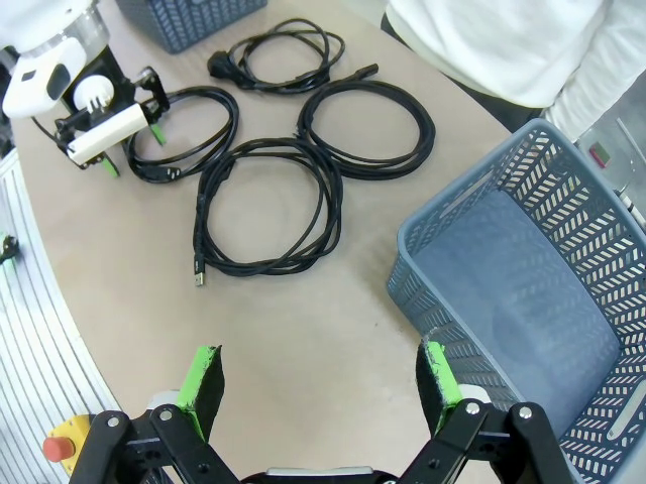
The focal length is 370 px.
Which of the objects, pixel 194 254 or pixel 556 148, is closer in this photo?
pixel 556 148

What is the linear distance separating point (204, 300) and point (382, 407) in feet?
0.705

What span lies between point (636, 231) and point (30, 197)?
0.764 m

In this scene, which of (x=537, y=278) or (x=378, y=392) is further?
(x=537, y=278)

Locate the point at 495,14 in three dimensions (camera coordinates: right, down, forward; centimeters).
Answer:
(22.3, -30.8, 36.6)

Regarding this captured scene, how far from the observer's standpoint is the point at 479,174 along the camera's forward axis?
302 millimetres

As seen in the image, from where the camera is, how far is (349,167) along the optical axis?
1.353ft

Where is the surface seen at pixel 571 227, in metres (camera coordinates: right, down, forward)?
(0.281, -0.027, 0.346)

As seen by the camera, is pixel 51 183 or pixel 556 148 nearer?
pixel 556 148

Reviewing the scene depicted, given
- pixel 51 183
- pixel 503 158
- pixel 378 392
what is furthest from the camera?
pixel 51 183

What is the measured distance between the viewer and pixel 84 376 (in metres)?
0.472

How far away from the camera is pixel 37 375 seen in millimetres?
466

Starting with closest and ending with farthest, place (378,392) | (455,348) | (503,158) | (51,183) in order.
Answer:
(455,348), (503,158), (378,392), (51,183)

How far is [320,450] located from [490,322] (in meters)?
0.222

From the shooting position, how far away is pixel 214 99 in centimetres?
45.9

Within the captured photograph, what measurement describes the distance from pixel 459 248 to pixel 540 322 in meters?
0.130

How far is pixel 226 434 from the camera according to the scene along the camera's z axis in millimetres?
329

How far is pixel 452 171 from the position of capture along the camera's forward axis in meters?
0.425

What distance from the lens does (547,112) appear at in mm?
460

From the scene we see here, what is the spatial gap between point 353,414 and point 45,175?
0.533 metres

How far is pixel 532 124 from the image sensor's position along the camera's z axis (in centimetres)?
29.9

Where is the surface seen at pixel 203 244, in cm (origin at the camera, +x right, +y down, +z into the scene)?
(-12.8, -0.7, 37.7)

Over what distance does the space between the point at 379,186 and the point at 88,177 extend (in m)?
0.389
